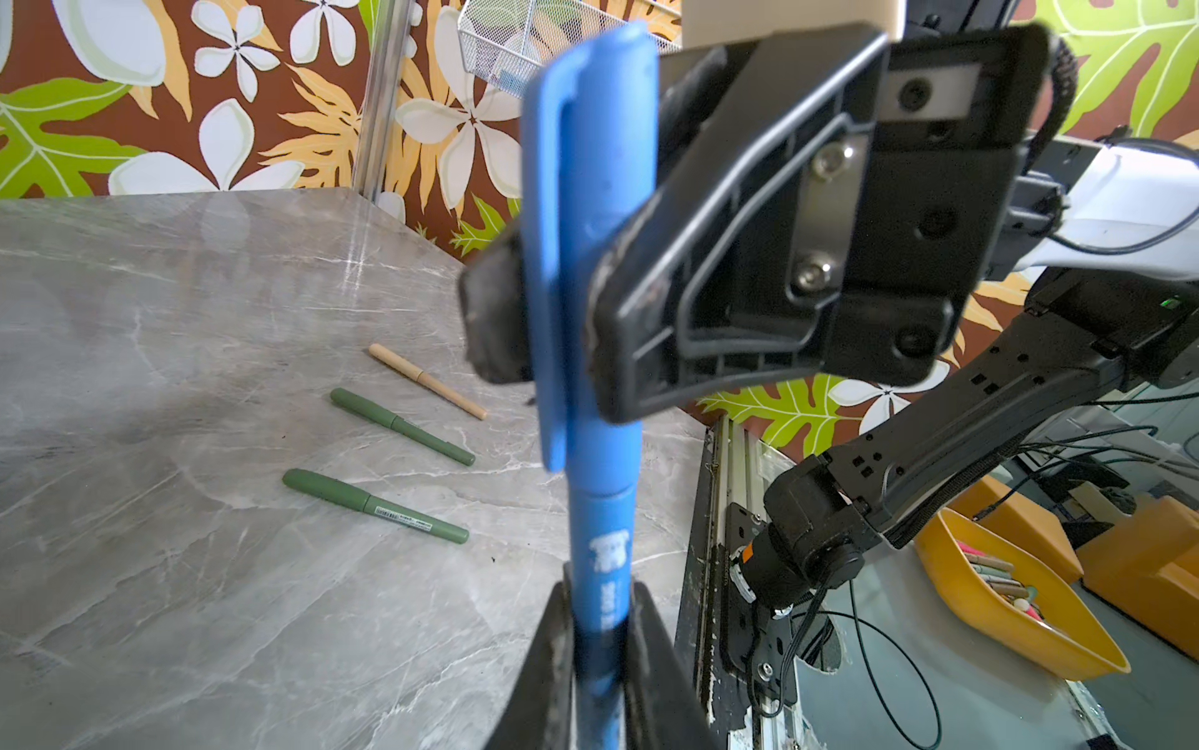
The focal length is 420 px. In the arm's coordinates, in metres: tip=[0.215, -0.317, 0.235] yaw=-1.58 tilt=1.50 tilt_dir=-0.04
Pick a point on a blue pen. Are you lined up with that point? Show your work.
Blue pen: at (601, 552)
Where the gripper would land if lowered vertically: below the image
Error right in the image ~ -0.012 m
Error up in the image ~ -0.009 m (measured in the arm's xy plane; from this camera angle, the point appears above the landing spot)
Image right, in the arm's axes = (cos(yaw), sin(yaw)) = (cos(-1.58), sin(-1.58)) = (-0.009, -1.000)
Image up, in the arm's axes = (-sin(yaw), cos(yaw)) = (1.000, -0.009)
Move = error right * image right + error up * image up = -0.012 * (-0.009, -1.000) + (-0.009) * (1.000, -0.009) = (-0.009, 0.012) m
Goal = tip + move = (0.215, -0.317) + (-0.009, 0.012) = (0.206, -0.305) m
Length of the move = sqrt((-0.009)**2 + 0.012**2) = 0.015 m
Lined up (within 0.02 m)? 0.015 < 0.02, so yes
